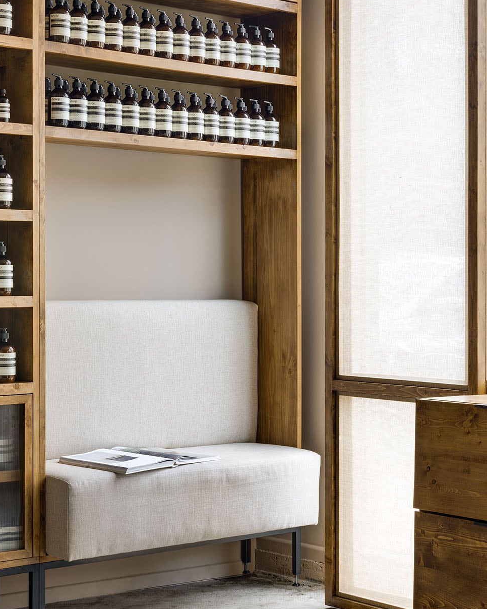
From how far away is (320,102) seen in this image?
14.9 ft

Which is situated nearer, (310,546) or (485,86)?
(485,86)

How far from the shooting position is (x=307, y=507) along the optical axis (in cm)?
424

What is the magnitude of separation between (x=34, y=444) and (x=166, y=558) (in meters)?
1.05

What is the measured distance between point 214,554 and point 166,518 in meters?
0.86

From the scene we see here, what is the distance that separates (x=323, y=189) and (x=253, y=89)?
0.55 meters

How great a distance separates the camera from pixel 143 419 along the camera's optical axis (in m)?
4.14

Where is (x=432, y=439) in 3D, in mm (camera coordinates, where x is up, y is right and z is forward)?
(-379, 531, 2946)

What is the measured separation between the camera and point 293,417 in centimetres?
439

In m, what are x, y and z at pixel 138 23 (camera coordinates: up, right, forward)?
(1.05, -0.39, 3.93)

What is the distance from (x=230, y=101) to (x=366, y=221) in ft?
3.25

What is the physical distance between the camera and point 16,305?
358cm

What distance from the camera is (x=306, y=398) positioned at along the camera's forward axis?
4578 millimetres

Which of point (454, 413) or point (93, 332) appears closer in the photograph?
point (454, 413)

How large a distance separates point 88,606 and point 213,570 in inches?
27.1

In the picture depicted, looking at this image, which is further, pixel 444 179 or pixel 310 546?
pixel 310 546

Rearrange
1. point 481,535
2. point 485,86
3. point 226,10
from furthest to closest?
point 226,10, point 485,86, point 481,535

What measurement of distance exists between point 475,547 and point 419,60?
1.79 meters

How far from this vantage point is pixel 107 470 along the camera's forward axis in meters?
3.65

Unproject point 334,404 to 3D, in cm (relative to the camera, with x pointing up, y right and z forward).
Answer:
(-38, 35, 400)

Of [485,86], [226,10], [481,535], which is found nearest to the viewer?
[481,535]

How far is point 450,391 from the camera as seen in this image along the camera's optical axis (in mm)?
3566

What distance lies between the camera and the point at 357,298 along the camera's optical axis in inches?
155
